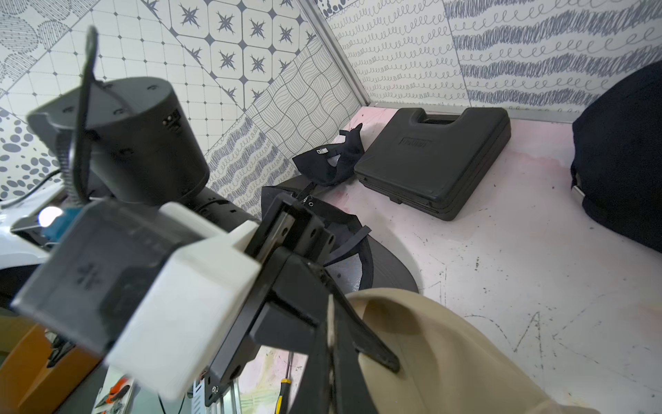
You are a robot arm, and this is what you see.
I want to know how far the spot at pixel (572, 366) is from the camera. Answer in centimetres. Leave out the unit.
22.7
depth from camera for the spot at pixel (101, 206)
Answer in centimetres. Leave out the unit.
6.1
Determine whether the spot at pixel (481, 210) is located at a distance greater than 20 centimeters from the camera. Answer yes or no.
Yes
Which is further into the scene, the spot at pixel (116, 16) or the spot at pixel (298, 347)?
spot at pixel (116, 16)
